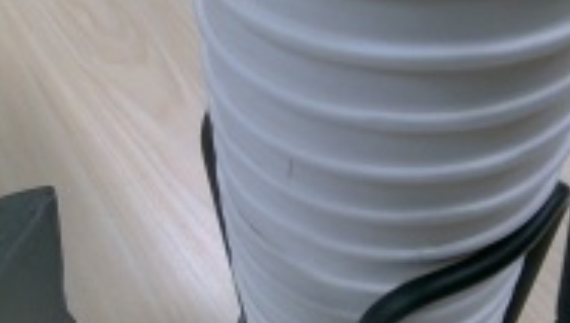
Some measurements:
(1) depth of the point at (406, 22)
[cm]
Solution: ~10.3 cm
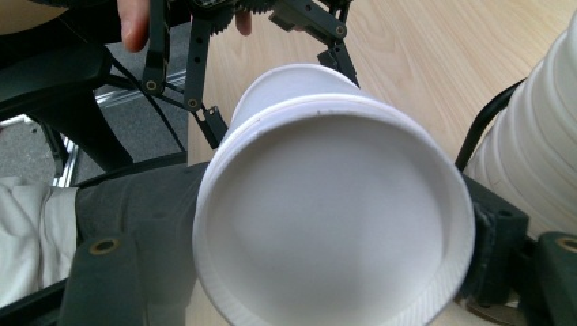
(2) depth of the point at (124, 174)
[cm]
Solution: ~51.4 cm
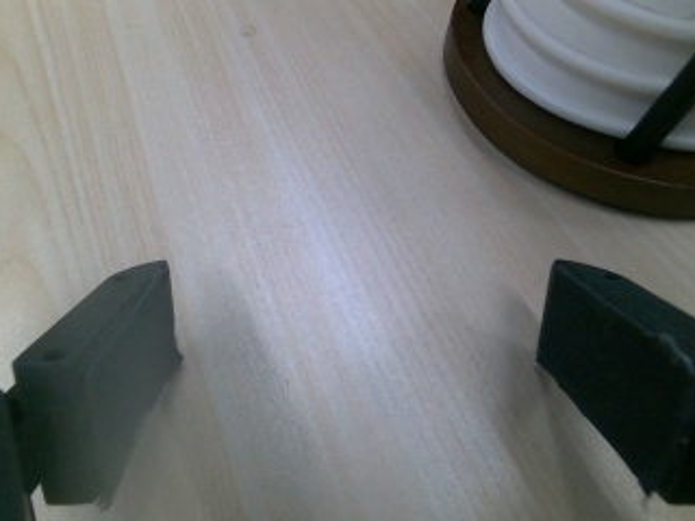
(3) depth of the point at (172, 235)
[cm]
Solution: ~11.3 cm
